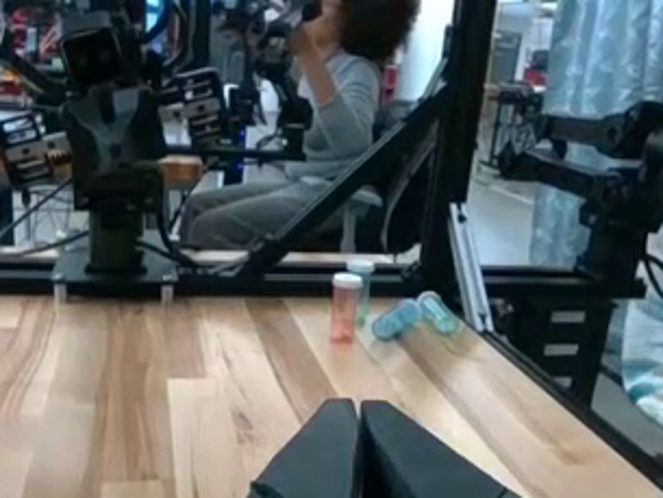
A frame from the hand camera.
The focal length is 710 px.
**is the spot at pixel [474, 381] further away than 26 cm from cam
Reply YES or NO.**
YES

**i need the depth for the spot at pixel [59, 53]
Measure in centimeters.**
~64.1 cm

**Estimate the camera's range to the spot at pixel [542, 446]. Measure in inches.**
~20.1 in

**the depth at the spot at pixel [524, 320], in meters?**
~0.869 m

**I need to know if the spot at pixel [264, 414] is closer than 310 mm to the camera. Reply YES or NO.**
NO

